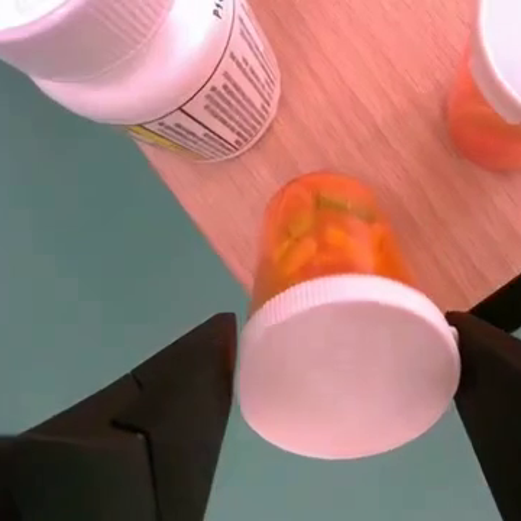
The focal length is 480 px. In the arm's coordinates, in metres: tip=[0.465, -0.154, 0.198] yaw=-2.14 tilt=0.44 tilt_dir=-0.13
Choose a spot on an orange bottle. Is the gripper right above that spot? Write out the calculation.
Orange bottle: pixel (332, 253)
Going straight down, the gripper lands at: (352, 340)
Gap right in the picture ≈ -0.005 m
Gap up in the picture ≈ 0.021 m
Picture right, in the arm's axes = (cos(yaw), sin(yaw)) = (cos(-2.14), sin(-2.14)) = (-0.539, -0.842)
Picture up, in the arm's axes = (-sin(yaw), cos(yaw)) = (0.842, -0.539)
Move = gap right * picture right + gap up * picture up = -0.005 * (-0.539, -0.842) + 0.021 * (0.842, -0.539) = (0.020, -0.007) m
Target = tip + move = (0.465, -0.154) + (0.020, -0.007) = (0.485, -0.161) m
Length of the move = sqrt(0.020^2 + (-0.007)^2) = 0.021 m
Lined up (within 0.02 m)? 0.021 >= 0.02, so no
